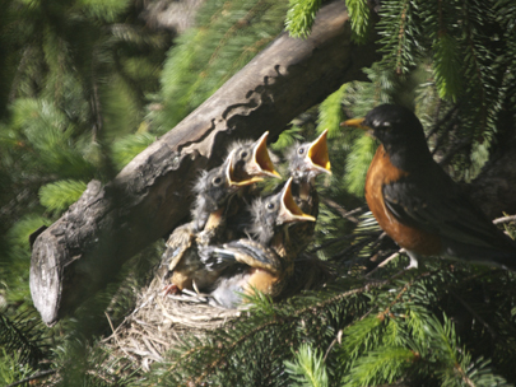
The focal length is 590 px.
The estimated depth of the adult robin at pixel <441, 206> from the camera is 40 cm.
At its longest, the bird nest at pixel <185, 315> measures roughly 19 cm.
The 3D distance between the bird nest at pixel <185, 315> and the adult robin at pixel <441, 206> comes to 23 cm.
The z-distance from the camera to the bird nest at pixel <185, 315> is 49 cm.
